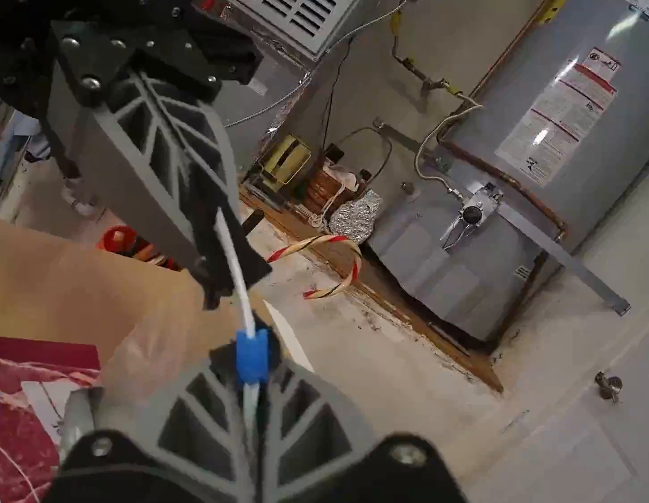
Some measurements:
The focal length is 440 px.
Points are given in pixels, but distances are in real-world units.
For the log: distance between point (232, 137) and point (262, 189)? Answer in a sentence. Answer: The direct distance between point (232, 137) and point (262, 189) works out to 0.20m.
how far away is point (50, 220) from the camera in this shot
Answer in a sentence. Answer: The range from the camera to point (50, 220) is 1.22m.
Please tell me the depth of point (611, 437) as seen from the camera. Answer in a sentence. Answer: Measured from the camera, point (611, 437) is 1.11m away.
Between point (249, 155) and point (138, 204), which is further from where the shot was taken? Answer in a sentence. Answer: Checking point (138, 204) against point (249, 155), the farther from the camera turns out to be point (249, 155).
Tell me how far into the scene point (479, 271) sits, measured from the camera. Answer in a sentence. Answer: The camera depth at point (479, 271) is 1.45m.
Looking at this photo, what's the depth of point (262, 189)? Answer in a sentence. Answer: The camera's distance to point (262, 189) comes out to 1.43m.
